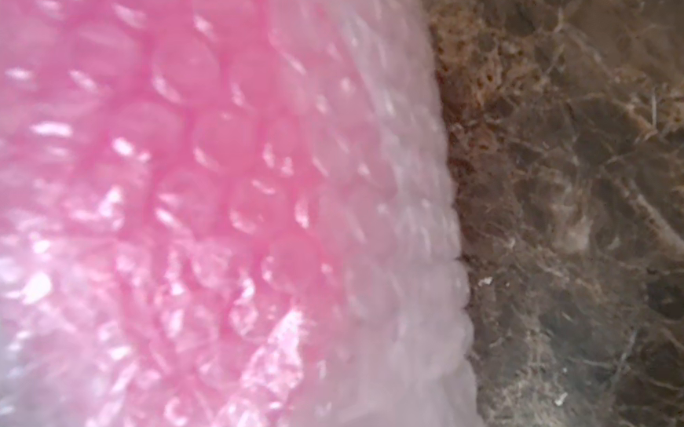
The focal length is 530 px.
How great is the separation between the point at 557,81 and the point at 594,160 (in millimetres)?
22

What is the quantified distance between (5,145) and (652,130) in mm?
124

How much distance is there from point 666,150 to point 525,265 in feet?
0.148

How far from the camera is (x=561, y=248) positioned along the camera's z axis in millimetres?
130

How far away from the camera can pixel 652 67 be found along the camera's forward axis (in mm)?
118

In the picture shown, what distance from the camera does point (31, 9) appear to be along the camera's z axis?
91mm

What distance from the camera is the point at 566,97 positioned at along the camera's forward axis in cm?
13.1

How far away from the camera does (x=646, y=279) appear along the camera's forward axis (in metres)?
0.117

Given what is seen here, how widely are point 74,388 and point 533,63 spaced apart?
11.9 centimetres

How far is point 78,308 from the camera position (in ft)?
0.316

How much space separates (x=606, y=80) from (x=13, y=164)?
0.119 metres

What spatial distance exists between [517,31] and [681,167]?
55 mm

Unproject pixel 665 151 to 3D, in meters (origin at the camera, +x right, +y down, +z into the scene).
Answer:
(0.078, -0.015, 0.116)

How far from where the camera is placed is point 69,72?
0.296 ft

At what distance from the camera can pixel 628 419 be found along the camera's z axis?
11.8 cm

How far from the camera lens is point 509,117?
140 millimetres

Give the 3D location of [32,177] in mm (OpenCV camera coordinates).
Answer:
(-42, -4, 93)

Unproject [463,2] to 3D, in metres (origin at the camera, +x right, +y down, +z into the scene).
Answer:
(0.035, -0.055, 0.150)
